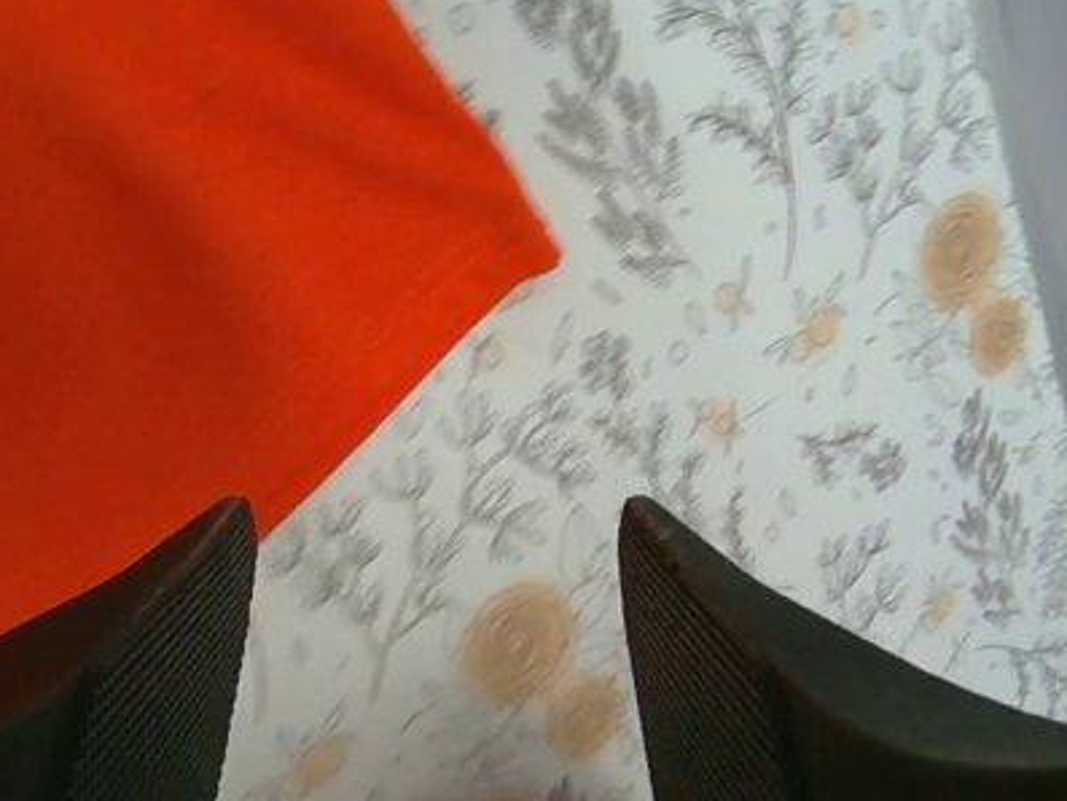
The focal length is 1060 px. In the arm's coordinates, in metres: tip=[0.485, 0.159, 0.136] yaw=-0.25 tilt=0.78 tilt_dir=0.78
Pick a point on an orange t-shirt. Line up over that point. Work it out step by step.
Orange t-shirt: pixel (41, 202)
Going straight down, the gripper lands at: (225, 369)
Error right in the image ~ -0.038 m
Error up in the image ~ 0.039 m
Image right, in the arm's axes = (cos(yaw), sin(yaw)) = (cos(-0.25), sin(-0.25)) = (0.969, -0.247)
Image up, in the arm's axes = (-sin(yaw), cos(yaw)) = (0.247, 0.969)
Move = error right * image right + error up * image up = -0.038 * (0.969, -0.247) + 0.039 * (0.247, 0.969) = (-0.027, 0.047) m
Target = tip + move = (0.485, 0.159) + (-0.027, 0.047) = (0.458, 0.206) m
Length of the move = sqrt((-0.027)**2 + 0.047**2) = 0.054 m
Lined up already (within 0.02 m)? 0.054 >= 0.02, so no
